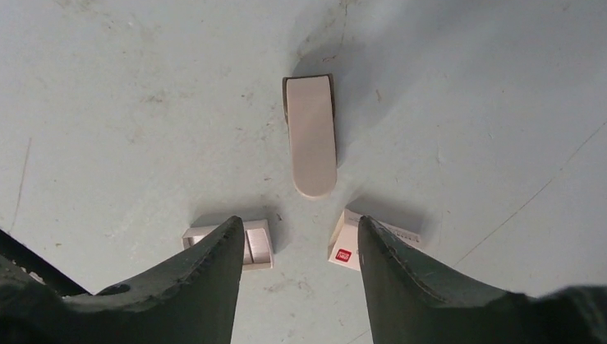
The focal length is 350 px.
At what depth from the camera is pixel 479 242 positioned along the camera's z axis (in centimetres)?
23.5

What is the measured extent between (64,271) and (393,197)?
0.779ft

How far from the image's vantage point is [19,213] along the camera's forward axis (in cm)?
23.6

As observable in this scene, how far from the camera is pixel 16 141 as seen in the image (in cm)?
22.0

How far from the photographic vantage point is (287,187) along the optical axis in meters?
0.226

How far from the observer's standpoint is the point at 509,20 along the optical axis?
0.632ft

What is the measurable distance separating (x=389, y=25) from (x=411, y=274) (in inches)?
6.10

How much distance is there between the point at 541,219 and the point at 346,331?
0.155 metres

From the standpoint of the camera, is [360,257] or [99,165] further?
[99,165]

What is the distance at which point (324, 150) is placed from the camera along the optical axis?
0.194 m

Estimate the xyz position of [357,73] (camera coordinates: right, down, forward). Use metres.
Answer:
(0.031, -0.056, 0.203)

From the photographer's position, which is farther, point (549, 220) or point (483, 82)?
point (549, 220)

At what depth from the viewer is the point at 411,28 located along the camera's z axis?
0.195m

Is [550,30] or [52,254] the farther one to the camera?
[52,254]

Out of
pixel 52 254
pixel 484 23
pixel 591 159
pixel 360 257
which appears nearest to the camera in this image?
pixel 360 257

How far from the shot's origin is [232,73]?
205 millimetres

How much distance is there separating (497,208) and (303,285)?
0.139 metres

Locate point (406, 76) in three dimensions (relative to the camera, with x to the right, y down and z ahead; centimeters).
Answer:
(5.9, -5.4, 20.3)

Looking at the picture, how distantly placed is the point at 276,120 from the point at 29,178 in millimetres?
168

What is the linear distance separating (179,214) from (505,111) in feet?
0.698

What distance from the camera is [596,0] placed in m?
0.189

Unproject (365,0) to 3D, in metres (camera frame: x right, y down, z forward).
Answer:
(0.034, -0.092, 0.191)

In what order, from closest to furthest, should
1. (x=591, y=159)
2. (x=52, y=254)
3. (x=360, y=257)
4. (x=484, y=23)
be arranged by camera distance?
(x=360, y=257)
(x=484, y=23)
(x=591, y=159)
(x=52, y=254)
